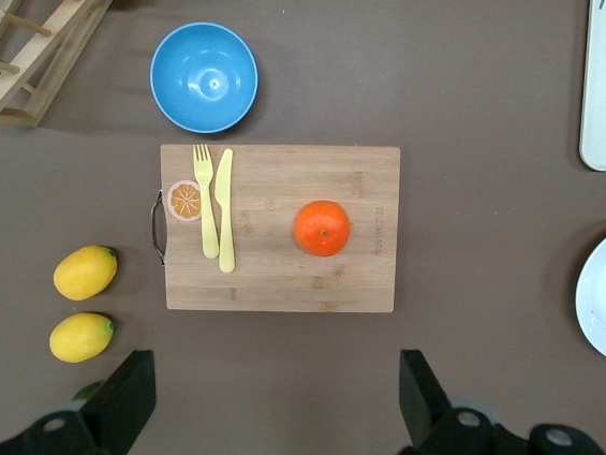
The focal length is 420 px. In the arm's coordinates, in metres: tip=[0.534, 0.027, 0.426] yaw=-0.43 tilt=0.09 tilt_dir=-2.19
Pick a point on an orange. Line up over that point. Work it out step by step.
Orange: at (321, 224)
Going straight down, the gripper lands at: (302, 195)
Error right in the image: about 0.024 m
Error up in the image: about -0.029 m
Image right, in the arm's axes = (cos(yaw), sin(yaw)) = (cos(-0.43), sin(-0.43)) = (0.909, -0.417)
Image up, in the arm's axes = (-sin(yaw), cos(yaw)) = (0.417, 0.909)
Move = error right * image right + error up * image up = 0.024 * (0.909, -0.417) + (-0.029) * (0.417, 0.909) = (0.010, -0.036) m
Target = tip + move = (0.534, 0.027) + (0.010, -0.036) = (0.544, -0.009) m
Length of the move = sqrt(0.010^2 + (-0.036)^2) = 0.037 m
Lined up before the move (within 0.02 m)? 0.037 >= 0.02, so no
